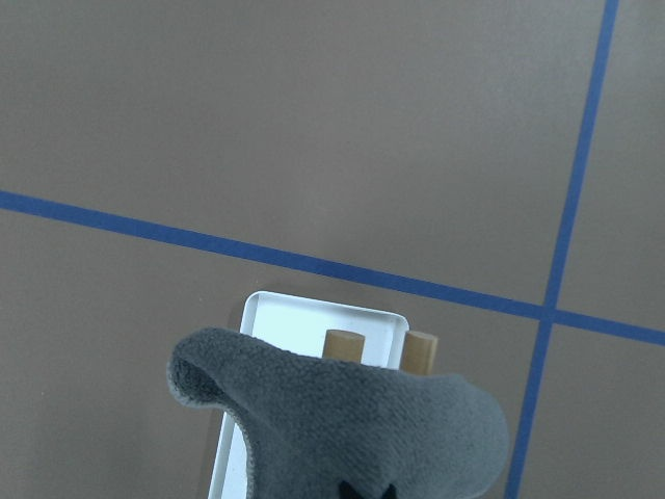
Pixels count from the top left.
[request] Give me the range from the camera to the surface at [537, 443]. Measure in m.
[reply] It's 0.338 m away.
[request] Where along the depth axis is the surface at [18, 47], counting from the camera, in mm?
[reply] That's 277 mm.
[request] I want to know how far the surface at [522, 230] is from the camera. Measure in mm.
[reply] That's 332 mm.
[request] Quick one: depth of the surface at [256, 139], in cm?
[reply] It's 30.1 cm away.
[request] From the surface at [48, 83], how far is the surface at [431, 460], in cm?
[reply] Approximately 28.7 cm.
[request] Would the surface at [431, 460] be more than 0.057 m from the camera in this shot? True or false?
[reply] true
